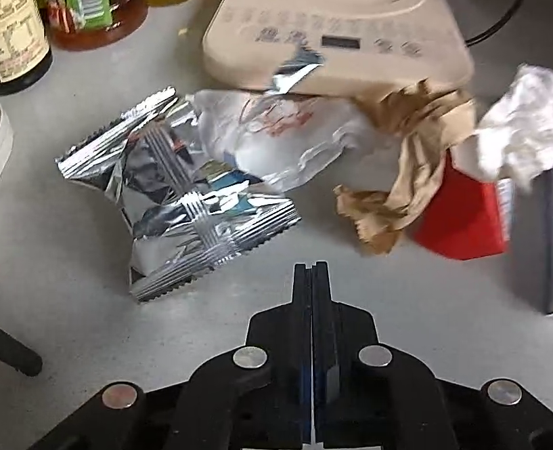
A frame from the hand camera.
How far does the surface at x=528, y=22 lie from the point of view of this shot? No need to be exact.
~320 mm
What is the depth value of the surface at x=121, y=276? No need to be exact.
~179 mm
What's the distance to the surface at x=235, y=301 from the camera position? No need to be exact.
~174 mm
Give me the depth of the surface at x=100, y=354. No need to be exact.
~159 mm
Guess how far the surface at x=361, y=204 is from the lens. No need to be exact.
~173 mm
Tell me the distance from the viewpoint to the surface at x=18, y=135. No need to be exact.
~227 mm
